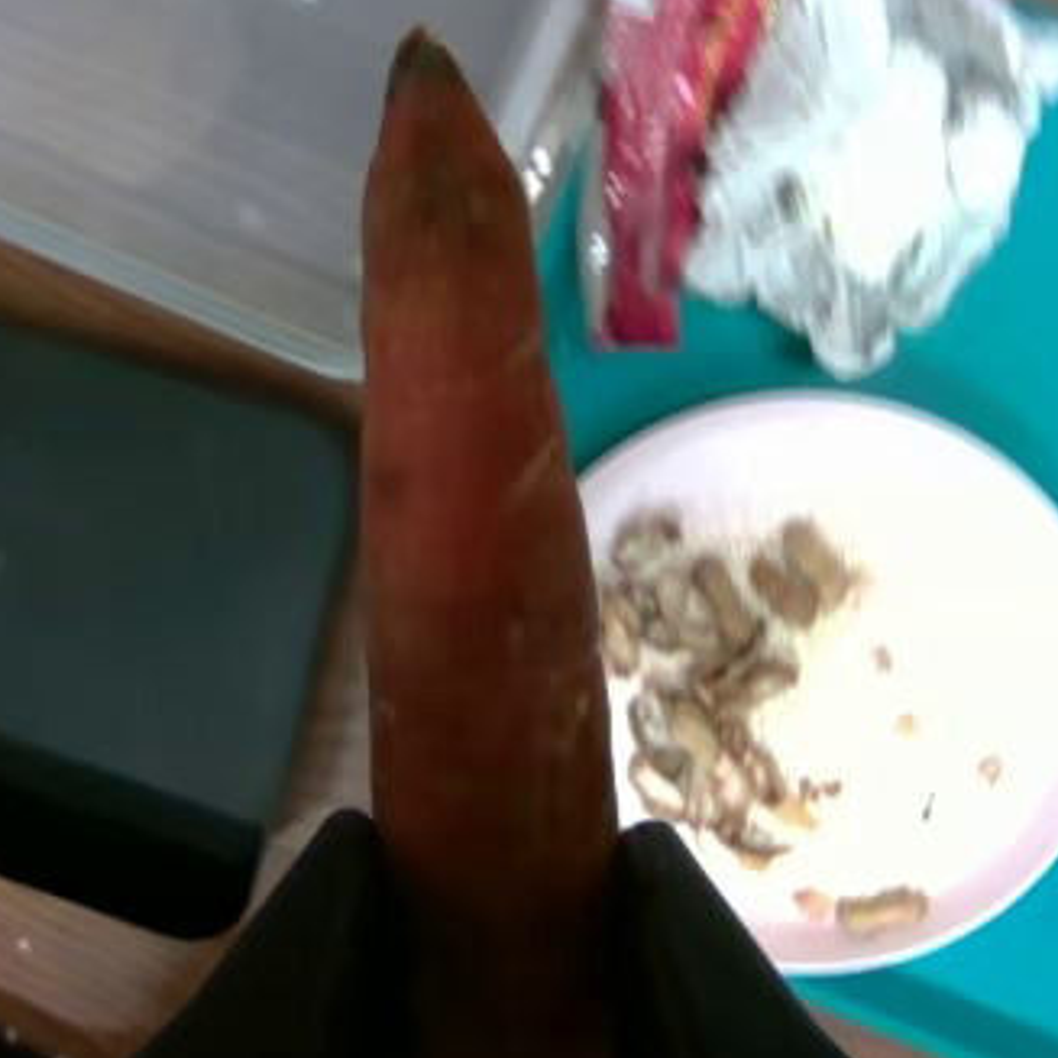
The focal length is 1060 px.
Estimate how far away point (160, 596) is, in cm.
37.3
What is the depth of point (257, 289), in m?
0.350
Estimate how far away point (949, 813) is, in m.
0.338
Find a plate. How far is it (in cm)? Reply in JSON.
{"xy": [969, 645], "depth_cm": 32.5}
